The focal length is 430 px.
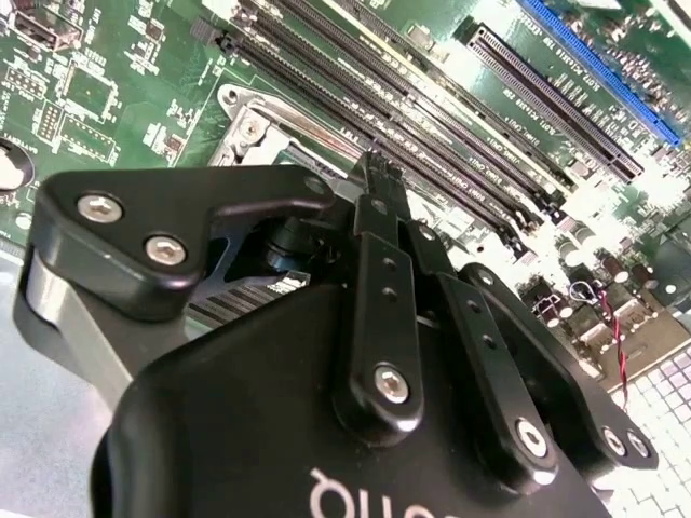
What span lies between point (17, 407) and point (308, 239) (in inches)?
5.33

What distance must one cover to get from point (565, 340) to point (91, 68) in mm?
242

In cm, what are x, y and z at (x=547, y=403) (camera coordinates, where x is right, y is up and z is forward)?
(4.9, -3.5, 10.2)

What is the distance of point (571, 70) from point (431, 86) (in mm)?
53

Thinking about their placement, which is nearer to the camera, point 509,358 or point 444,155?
point 509,358

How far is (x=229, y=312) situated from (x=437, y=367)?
0.16 meters

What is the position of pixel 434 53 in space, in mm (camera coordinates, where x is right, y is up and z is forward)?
(33, 73, 153)

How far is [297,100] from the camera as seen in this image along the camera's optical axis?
16.3cm

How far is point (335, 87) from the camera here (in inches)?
6.24

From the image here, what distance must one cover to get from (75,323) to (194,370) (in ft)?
0.09

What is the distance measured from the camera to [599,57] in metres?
0.14

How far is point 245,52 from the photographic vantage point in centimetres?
15.2

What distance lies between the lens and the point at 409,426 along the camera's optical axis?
6.6 centimetres

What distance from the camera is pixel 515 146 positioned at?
0.565ft

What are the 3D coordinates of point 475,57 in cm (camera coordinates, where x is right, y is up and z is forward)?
(4.8, 7.2, 15.4)

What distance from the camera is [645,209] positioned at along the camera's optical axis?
0.19m

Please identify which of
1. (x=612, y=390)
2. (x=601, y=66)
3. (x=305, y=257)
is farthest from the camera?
(x=612, y=390)

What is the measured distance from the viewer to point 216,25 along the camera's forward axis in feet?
0.45

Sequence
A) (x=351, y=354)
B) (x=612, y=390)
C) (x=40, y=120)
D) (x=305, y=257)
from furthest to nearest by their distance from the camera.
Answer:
(x=612, y=390) > (x=40, y=120) > (x=305, y=257) > (x=351, y=354)

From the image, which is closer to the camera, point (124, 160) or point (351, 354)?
point (351, 354)

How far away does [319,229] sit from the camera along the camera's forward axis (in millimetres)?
115

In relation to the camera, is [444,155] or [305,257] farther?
[444,155]

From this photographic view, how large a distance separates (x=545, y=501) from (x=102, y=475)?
0.229 feet
